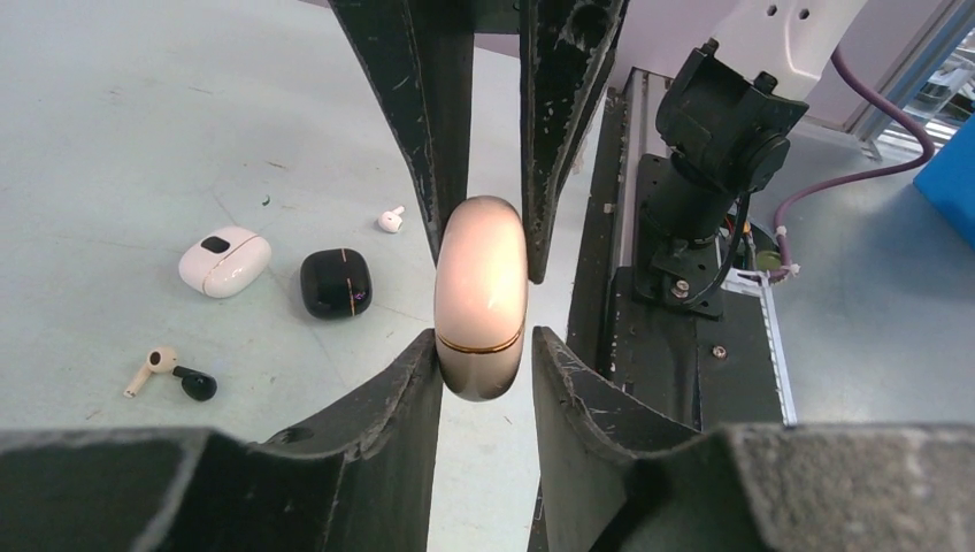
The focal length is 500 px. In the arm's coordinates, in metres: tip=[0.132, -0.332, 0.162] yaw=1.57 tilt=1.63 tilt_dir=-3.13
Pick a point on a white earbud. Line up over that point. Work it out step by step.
White earbud: pixel (160, 361)
Going straight down, the gripper lands at: (482, 335)
Gap right in the image ≈ -0.165 m
Gap up in the image ≈ 0.065 m, ignoring height (the point only appears below the landing spot because of the viewpoint)
Image right, in the arm's axes = (cos(yaw), sin(yaw)) = (cos(1.57), sin(1.57)) = (0.001, 1.000)
Image up, in the arm's axes = (-sin(yaw), cos(yaw)) = (-1.000, 0.001)
Move = gap right × image right + gap up × image up = -0.165 × (0.001, 1.000) + 0.065 × (-1.000, 0.001) = (-0.065, -0.165) m
Goal = tip + move = (0.132, -0.332) + (-0.065, -0.165) = (0.067, -0.497) m
Length of the move = √((-0.065)² + (-0.165)²) = 0.177 m
Lined up before moving (within 0.02 m)? 0.177 ≥ 0.02, so no
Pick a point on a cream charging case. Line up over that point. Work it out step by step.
Cream charging case: pixel (224, 261)
Going straight down, the gripper lands at: (482, 335)
Gap right in the image ≈ -0.151 m
Gap up in the image ≈ 0.134 m
Image right, in the arm's axes = (cos(yaw), sin(yaw)) = (cos(1.57), sin(1.57)) = (0.001, 1.000)
Image up, in the arm's axes = (-sin(yaw), cos(yaw)) = (-1.000, 0.001)
Move = gap right × image right + gap up × image up = -0.151 × (0.001, 1.000) + 0.134 × (-1.000, 0.001) = (-0.134, -0.151) m
Goal = tip + move = (0.132, -0.332) + (-0.134, -0.151) = (-0.002, -0.483) m
Length of the move = √((-0.134)² + (-0.151)²) = 0.202 m
Lined up before moving (within 0.02 m)? 0.202 ≥ 0.02, so no
